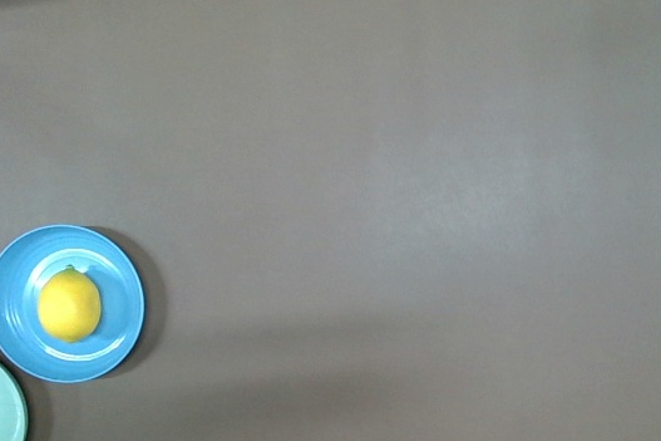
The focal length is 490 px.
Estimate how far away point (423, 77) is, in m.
0.604
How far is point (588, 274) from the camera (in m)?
0.616
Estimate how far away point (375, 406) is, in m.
0.628
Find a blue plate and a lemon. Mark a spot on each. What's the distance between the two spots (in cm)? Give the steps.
Blue plate: pixel (43, 251), depth ≈ 60.8 cm
Lemon: pixel (70, 305), depth ≈ 56.3 cm
Difference in the image plane ≈ 9.2 cm
Depth difference = 60.8 − 56.3 = 4.5 cm
Straight-line distance = √(difference in the image plane² + depth difference²) = √(9.2² + 4.5²) = 10.2 cm
